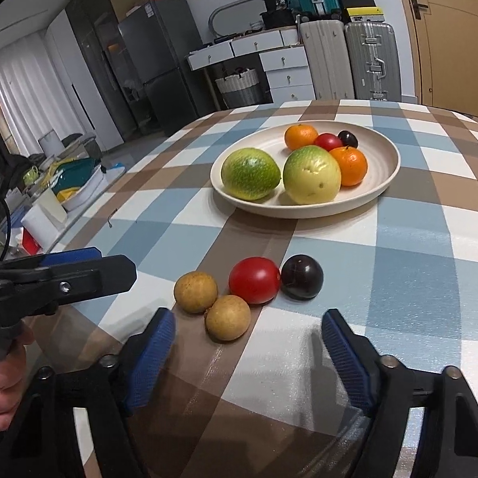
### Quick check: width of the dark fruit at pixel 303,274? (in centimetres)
About 2.5 cm.

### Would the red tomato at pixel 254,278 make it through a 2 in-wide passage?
Yes.

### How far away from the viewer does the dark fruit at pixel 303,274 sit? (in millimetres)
About 138 mm.

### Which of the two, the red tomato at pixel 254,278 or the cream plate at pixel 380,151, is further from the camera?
The cream plate.

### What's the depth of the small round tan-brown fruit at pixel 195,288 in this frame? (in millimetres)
About 149 mm.

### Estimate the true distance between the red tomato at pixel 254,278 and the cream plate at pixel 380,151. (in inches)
About 8.2 in.

